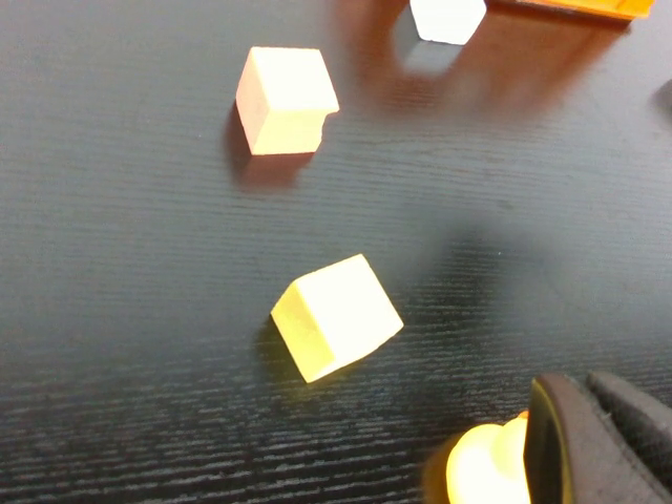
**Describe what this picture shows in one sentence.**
A dark tabletop with a few pale blocks spread across it, a rounded yellow object partly hidden by the gripper at the lower right, and part of an orange object at the top edge.

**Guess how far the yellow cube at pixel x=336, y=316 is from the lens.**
0.255 metres.

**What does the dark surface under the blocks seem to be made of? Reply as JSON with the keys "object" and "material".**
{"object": "dark surface", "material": "wood or wood-grain laminate"}

